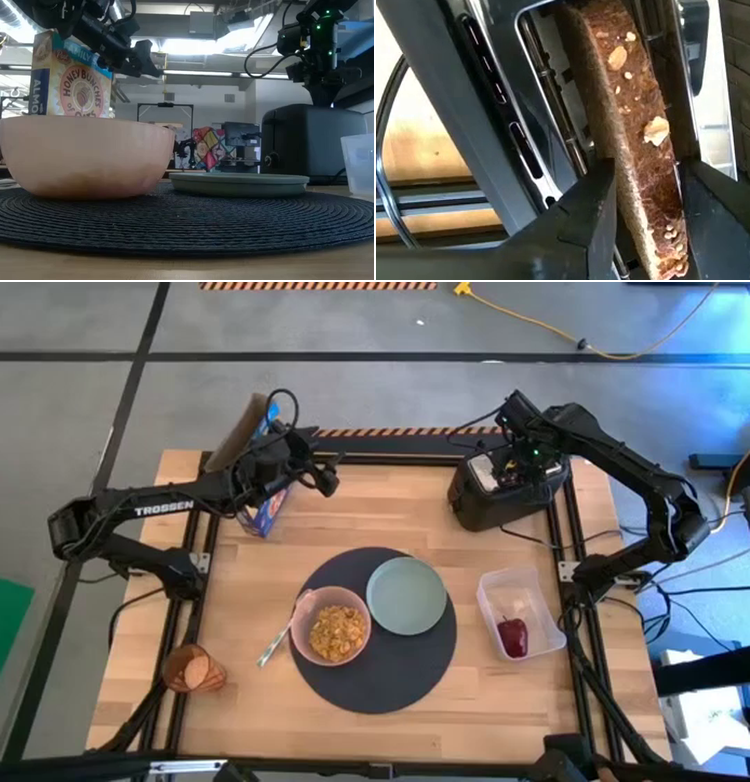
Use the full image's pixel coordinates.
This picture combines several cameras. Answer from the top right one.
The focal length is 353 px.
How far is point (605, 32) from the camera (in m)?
0.080
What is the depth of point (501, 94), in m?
0.086
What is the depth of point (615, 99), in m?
0.085
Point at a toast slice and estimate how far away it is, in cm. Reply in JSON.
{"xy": [632, 130], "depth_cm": 8.9}
